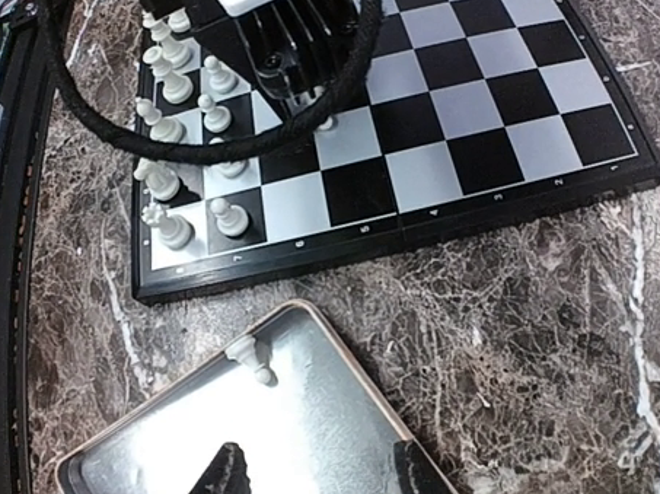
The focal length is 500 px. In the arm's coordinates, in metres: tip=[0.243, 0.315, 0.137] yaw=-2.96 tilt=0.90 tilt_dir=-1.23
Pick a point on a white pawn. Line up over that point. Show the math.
White pawn: pixel (230, 216)
Spot straight below the gripper: (374, 445)
Gap right in the image ≈ -0.064 m
Gap up in the image ≈ 0.106 m
Image right, in the arm's axes = (cos(yaw), sin(yaw)) = (cos(-2.96), sin(-2.96)) = (-0.984, -0.181)
Image up, in the arm's axes = (-sin(yaw), cos(yaw)) = (0.181, -0.984)
Move = gap right * image right + gap up * image up = -0.064 * (-0.984, -0.181) + 0.106 * (0.181, -0.984) = (0.082, -0.093) m
Target = tip + move = (0.243, 0.315) + (0.082, -0.093) = (0.325, 0.222) m
Distance to move = sqrt(0.082^2 + (-0.093)^2) = 0.124 m
Lined up before the move (within 0.02 m)? 0.124 >= 0.02, so no
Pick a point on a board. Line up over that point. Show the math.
Board: pixel (493, 118)
Spot straight below the gripper: (374, 445)
Gap right in the image ≈ 0.069 m
Gap up in the image ≈ 0.152 m
Image right, in the arm's axes = (cos(yaw), sin(yaw)) = (cos(-2.96), sin(-2.96)) = (-0.984, -0.181)
Image up, in the arm's axes = (-sin(yaw), cos(yaw)) = (0.181, -0.984)
Move = gap right * image right + gap up * image up = 0.069 * (-0.984, -0.181) + 0.152 * (0.181, -0.984) = (-0.040, -0.162) m
Target = tip + move = (0.243, 0.315) + (-0.040, -0.162) = (0.203, 0.153) m
Distance to move = sqrt((-0.040)^2 + (-0.162)^2) = 0.167 m
Lined up before the move (within 0.02 m)? 0.167 >= 0.02, so no
